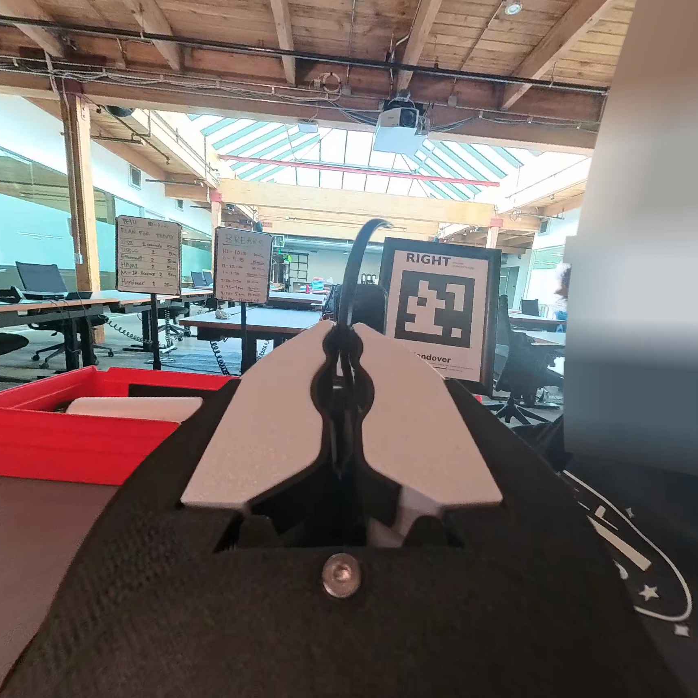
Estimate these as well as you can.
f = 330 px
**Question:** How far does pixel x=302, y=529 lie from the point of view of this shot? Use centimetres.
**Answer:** approximately 21.6 centimetres

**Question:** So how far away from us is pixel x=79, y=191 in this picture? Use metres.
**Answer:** approximately 3.889 metres

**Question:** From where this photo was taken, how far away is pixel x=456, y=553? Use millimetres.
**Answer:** approximately 52 millimetres

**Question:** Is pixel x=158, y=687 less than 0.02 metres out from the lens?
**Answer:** no

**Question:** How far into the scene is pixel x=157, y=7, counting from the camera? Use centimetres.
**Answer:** approximately 311.5 centimetres

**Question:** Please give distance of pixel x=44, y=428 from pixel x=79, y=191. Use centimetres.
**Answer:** approximately 492.0 centimetres

